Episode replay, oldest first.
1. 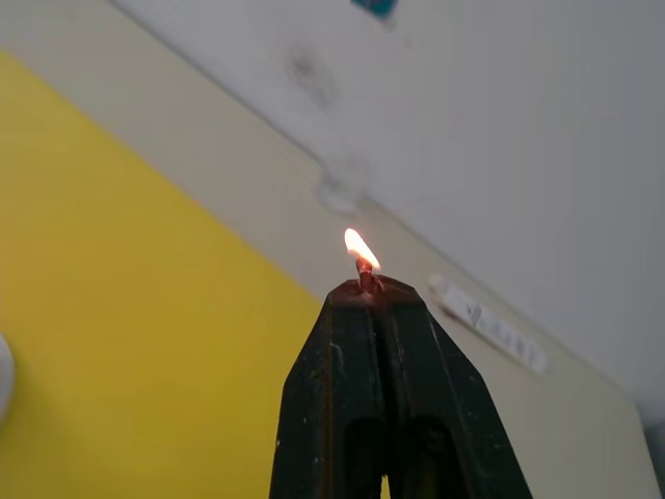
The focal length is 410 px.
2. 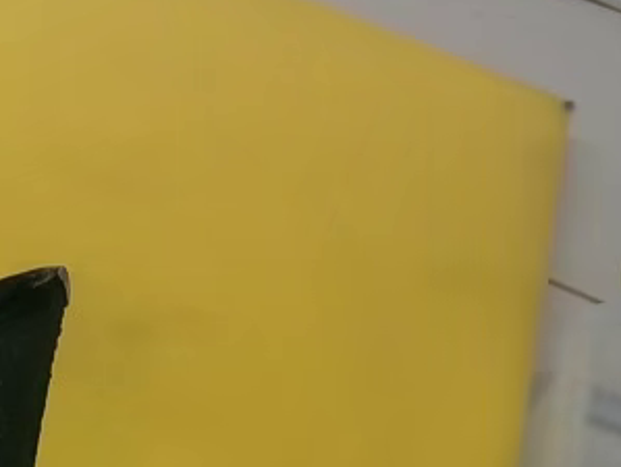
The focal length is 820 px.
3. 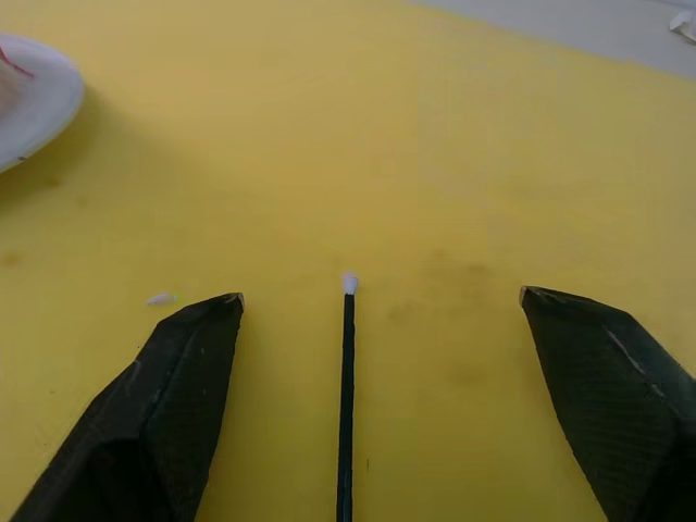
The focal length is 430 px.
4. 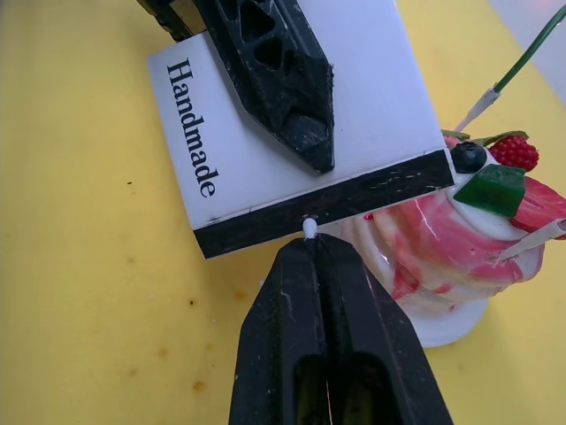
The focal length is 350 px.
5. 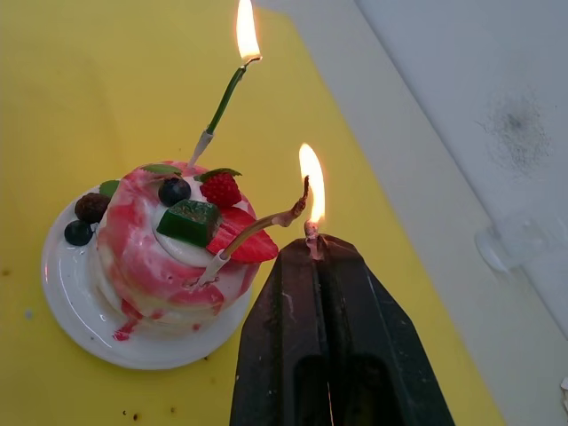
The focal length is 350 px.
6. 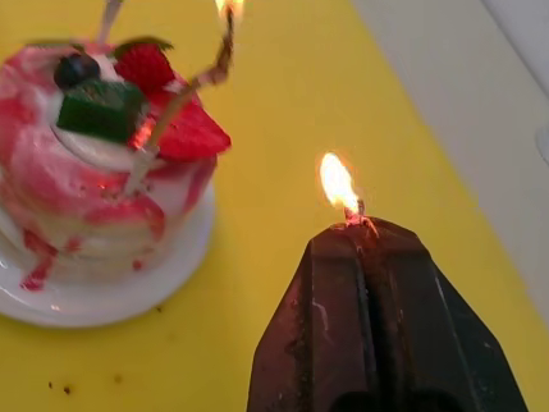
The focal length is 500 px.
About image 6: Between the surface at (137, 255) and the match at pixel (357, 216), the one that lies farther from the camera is the surface at (137, 255).
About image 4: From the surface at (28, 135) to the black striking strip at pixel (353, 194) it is 17 cm.
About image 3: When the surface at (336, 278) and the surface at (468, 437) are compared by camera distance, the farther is the surface at (336, 278).
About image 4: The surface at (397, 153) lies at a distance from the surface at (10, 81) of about 20 cm.
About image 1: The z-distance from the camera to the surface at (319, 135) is 63 cm.
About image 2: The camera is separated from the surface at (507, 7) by 47 cm.
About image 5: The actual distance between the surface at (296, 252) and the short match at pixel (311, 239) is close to 1 cm.
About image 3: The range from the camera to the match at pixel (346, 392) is 9 cm.
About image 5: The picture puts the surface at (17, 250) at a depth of 18 cm.
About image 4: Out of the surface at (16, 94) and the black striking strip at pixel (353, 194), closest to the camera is the black striking strip at pixel (353, 194).
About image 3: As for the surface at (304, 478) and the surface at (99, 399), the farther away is the surface at (304, 478).
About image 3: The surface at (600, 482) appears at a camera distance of 7 cm.
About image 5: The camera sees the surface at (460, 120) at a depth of 59 cm.
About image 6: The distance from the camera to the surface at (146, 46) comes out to 18 cm.
